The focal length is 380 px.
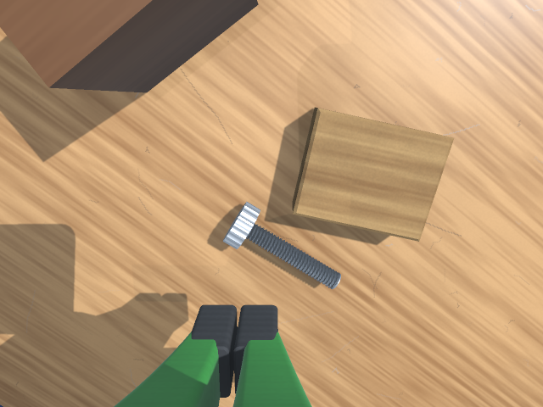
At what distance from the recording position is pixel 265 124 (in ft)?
0.52

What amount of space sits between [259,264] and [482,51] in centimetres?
12.5

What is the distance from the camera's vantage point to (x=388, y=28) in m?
0.15

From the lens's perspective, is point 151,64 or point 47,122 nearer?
point 151,64

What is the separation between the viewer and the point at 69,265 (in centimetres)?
17.8

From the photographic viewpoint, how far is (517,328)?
0.579 feet

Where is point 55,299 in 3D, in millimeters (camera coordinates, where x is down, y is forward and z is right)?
(46, 183, -103)

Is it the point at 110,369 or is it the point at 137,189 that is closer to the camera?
the point at 137,189

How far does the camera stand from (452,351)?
0.594 feet

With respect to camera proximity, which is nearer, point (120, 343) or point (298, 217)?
point (298, 217)

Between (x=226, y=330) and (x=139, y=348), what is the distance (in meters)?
0.12

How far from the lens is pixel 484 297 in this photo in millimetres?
173

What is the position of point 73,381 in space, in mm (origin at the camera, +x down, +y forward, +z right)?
(91, 195, -101)

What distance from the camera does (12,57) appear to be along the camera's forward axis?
0.15 metres

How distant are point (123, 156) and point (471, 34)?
0.15 metres

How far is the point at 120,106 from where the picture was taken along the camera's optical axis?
0.16 metres

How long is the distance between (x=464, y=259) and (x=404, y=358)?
2.18 inches
